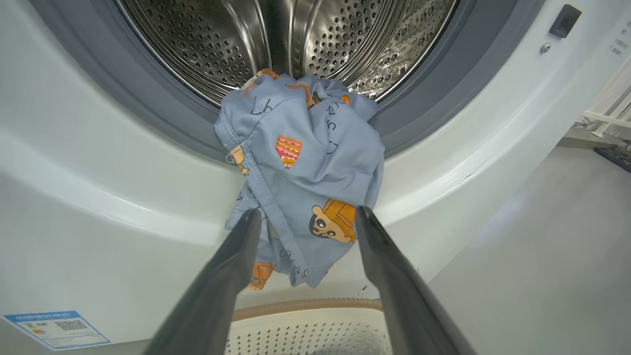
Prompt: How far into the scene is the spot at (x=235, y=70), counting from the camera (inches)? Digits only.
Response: 18.1

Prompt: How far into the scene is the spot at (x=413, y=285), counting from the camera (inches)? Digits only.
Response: 2.5

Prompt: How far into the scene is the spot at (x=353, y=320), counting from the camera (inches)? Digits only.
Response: 11.9

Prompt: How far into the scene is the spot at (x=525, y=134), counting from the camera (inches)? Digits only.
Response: 9.3

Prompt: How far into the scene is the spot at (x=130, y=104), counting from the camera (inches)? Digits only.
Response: 5.7

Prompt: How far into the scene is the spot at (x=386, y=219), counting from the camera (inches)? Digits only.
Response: 10.7

